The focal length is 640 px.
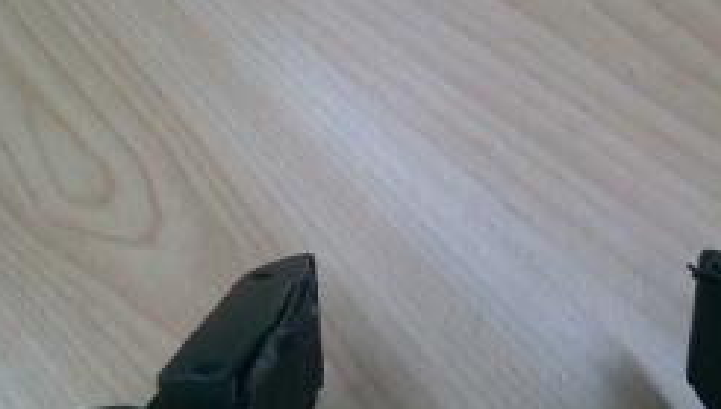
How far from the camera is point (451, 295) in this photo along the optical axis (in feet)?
0.391

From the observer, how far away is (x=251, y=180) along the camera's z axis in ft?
0.447

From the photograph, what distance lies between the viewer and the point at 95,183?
0.139m

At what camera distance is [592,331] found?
11.3cm

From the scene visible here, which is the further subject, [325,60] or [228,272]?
[325,60]

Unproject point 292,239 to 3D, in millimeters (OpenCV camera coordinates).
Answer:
(-13, 7, 128)

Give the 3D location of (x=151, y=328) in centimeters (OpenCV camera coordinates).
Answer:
(-3.7, 2.3, 12.1)

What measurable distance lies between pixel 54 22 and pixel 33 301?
0.237 ft

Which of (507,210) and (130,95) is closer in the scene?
(507,210)

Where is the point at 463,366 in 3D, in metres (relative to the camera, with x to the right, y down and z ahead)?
(0.019, 0.029, 0.112)

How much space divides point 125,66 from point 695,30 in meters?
0.135

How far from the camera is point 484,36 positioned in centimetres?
15.3

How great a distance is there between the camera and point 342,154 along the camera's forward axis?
138 mm

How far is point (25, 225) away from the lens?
0.135 meters

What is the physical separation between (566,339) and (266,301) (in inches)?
2.34

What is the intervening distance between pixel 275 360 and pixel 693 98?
0.116 meters

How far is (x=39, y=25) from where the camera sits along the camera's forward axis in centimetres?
16.4

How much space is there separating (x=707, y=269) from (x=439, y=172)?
0.203 ft

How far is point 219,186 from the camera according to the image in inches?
5.36

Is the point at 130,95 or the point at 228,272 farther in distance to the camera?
the point at 130,95

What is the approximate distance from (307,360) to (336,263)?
4.0 centimetres
